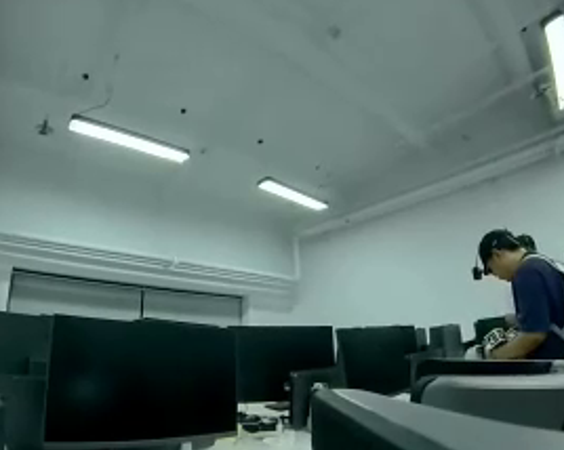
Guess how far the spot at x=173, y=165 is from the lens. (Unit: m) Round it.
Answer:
Approximately 4.0 m.
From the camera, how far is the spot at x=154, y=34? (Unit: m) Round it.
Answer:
2.3 m.
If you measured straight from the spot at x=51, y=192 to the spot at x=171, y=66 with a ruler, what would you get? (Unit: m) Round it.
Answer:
Around 2.1 m.
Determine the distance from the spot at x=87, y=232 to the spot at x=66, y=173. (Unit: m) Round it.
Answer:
0.8 m or so.
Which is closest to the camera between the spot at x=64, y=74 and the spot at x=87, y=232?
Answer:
The spot at x=64, y=74 is the nearer one.
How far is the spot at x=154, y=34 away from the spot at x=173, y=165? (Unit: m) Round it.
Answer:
Just about 1.9 m.
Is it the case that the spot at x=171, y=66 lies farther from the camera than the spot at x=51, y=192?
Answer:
no
